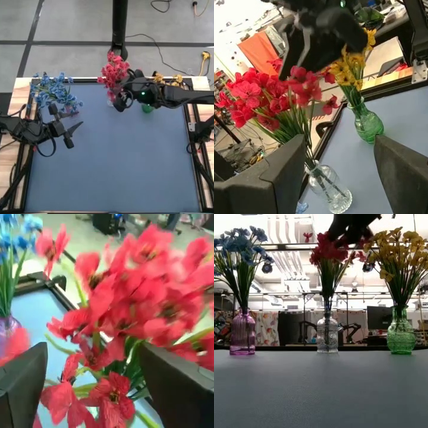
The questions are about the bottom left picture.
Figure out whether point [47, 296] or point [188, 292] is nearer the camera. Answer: Point [188, 292]
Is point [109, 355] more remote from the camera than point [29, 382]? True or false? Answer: True
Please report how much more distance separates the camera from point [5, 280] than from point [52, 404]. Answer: 19 cm
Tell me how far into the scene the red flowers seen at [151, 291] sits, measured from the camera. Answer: 12 cm
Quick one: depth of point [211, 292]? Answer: 13 cm
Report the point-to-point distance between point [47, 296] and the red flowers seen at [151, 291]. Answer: 53 cm
